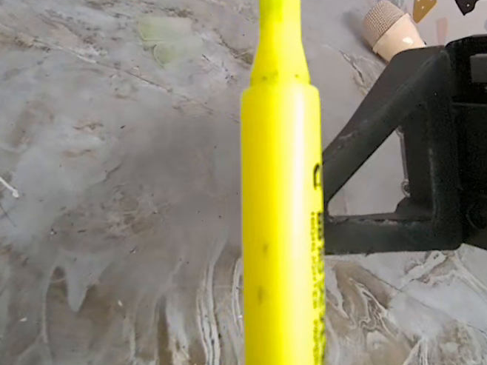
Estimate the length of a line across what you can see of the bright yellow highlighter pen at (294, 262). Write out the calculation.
Real size ≈ 1.2 cm
Edges: (244, 263), (323, 262)
Apparent size = sqrt((323 - 244)^2 + (263 - 262)^2) = 79 px
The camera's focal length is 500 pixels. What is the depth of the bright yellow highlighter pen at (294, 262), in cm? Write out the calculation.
Depth = focal length * real size / apparent size = 500 * 1.2 / 79 = 7.6 cm
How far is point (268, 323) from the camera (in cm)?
7.2
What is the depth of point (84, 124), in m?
0.282
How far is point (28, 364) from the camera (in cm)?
19.9
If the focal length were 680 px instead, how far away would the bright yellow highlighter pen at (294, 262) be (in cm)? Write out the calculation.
Depth = focal length * real size / apparent size = 680 * 1.2 / 79 = 10.3 cm
